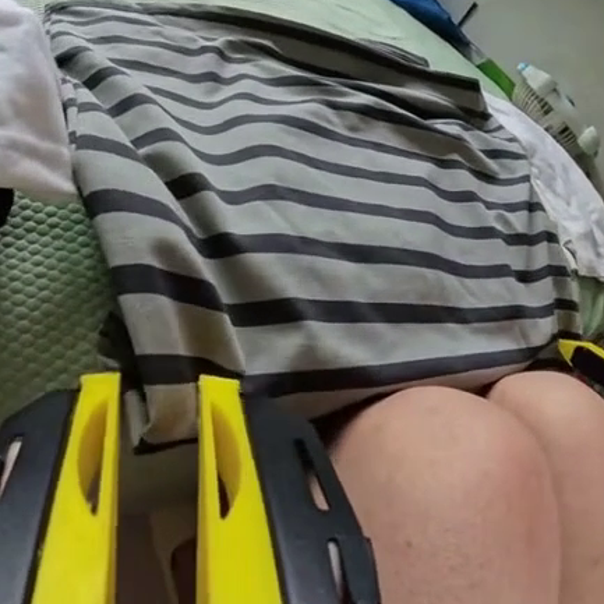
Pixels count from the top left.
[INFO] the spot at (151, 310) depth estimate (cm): 15
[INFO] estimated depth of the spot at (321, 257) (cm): 26
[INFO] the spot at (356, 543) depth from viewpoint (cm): 8
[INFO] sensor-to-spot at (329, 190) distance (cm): 30
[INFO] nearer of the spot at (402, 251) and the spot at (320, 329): spot at (320, 329)
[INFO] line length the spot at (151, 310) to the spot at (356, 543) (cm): 12
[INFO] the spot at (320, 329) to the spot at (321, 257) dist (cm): 5
